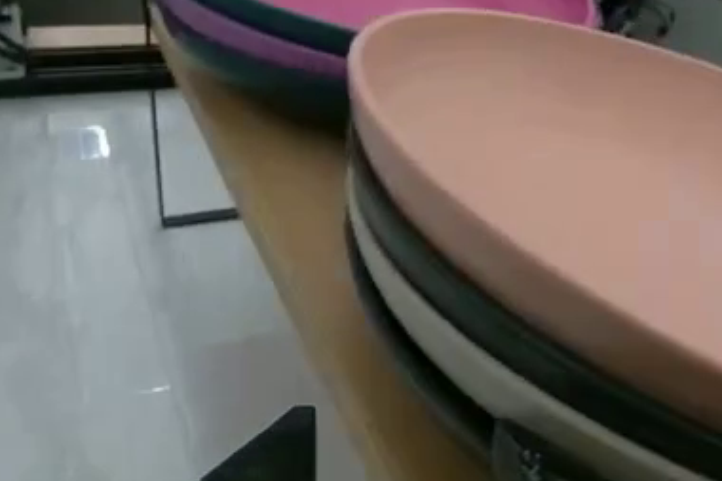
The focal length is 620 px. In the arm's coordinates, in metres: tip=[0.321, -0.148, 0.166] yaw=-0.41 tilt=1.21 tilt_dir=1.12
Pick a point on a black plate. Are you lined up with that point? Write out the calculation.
Black plate: at (382, 196)
Going straight down, the gripper lands: below the picture
Error right in the picture ≈ -0.005 m
Error up in the picture ≈ 0.034 m
Picture right, in the arm's axes = (cos(yaw), sin(yaw)) = (cos(-0.41), sin(-0.41)) = (0.917, -0.399)
Picture up, in the arm's axes = (-sin(yaw), cos(yaw)) = (0.399, 0.917)
Move = error right × picture right + error up × picture up = -0.005 × (0.917, -0.399) + 0.034 × (0.399, 0.917) = (0.009, 0.033) m
Target = tip + move = (0.321, -0.148) + (0.009, 0.033) = (0.330, -0.115) m
Distance to move = √(0.009² + 0.033²) = 0.034 m
Lined up (within 0.02 m)? 0.034 ≥ 0.02, so no
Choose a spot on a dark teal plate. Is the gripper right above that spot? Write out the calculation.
Dark teal plate: at (285, 92)
Going straight down, the gripper lands: below the picture
Error right in the picture ≈ -0.029 m
Error up in the picture ≈ 0.148 m
Picture right, in the arm's axes = (cos(yaw), sin(yaw)) = (cos(-0.41), sin(-0.41)) = (0.917, -0.399)
Picture up, in the arm's axes = (-sin(yaw), cos(yaw)) = (0.399, 0.917)
Move = error right × picture right + error up × picture up = -0.029 × (0.917, -0.399) + 0.148 × (0.399, 0.917) = (0.032, 0.147) m
Target = tip + move = (0.321, -0.148) + (0.032, 0.147) = (0.353, -0.001) m
Distance to move = √(0.032² + 0.147²) = 0.150 m
Lined up (within 0.02 m)? 0.150 ≥ 0.02, so no
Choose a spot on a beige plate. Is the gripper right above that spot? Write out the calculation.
Beige plate: at (426, 327)
Going straight down, the gripper lands: below the picture
Error right in the picture ≈ 0.004 m
Error up in the picture ≈ 0.013 m
Picture right, in the arm's axes = (cos(yaw), sin(yaw)) = (cos(-0.41), sin(-0.41)) = (0.917, -0.399)
Picture up, in the arm's axes = (-sin(yaw), cos(yaw)) = (0.399, 0.917)
Move = error right × picture right + error up × picture up = 0.004 × (0.917, -0.399) + 0.013 × (0.399, 0.917) = (0.009, 0.010) m
Target = tip + move = (0.321, -0.148) + (0.009, 0.010) = (0.330, -0.138) m
Distance to move = √(0.009² + 0.010²) = 0.013 m
Lined up (within 0.02 m)? 0.013 < 0.02, so yes
